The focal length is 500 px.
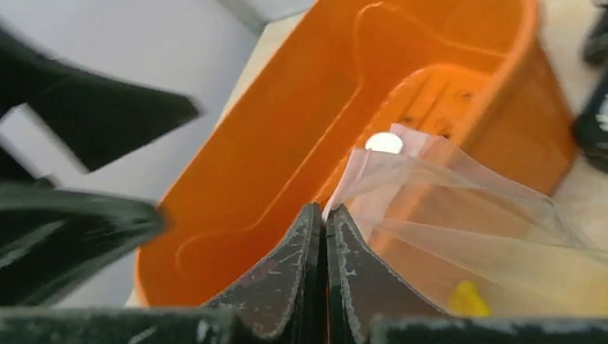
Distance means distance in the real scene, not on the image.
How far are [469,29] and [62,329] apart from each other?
46.8cm

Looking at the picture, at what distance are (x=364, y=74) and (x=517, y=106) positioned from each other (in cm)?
26.4

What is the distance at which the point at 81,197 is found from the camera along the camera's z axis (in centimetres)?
18.2

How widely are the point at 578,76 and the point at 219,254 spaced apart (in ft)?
1.325

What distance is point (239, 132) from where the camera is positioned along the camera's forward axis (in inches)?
20.72

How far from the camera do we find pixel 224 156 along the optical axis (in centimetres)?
52.7

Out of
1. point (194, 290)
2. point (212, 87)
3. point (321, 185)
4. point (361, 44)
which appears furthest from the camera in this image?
point (212, 87)

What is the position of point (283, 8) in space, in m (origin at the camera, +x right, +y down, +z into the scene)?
(-0.039, -0.321, 0.969)

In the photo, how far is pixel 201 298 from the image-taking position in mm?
500

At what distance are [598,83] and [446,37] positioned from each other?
6.41 inches

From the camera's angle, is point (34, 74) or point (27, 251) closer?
point (27, 251)

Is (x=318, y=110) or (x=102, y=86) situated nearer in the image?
(x=102, y=86)

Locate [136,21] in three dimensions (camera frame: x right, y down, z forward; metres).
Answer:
(-0.289, -0.262, 0.873)

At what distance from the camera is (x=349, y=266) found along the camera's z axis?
9.7 cm

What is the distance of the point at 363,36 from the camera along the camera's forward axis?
53.8 cm

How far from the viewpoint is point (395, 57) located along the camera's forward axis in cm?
55.6

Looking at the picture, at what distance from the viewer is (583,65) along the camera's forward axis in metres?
0.453

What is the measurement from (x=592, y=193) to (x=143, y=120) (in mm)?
344

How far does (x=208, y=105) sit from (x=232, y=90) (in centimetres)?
5.9

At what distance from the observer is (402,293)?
3.30 inches

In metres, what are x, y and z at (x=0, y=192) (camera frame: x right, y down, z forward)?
(-0.103, 0.007, 0.177)

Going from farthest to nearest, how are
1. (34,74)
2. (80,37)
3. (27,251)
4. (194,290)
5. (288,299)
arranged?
(80,37) → (194,290) → (34,74) → (27,251) → (288,299)
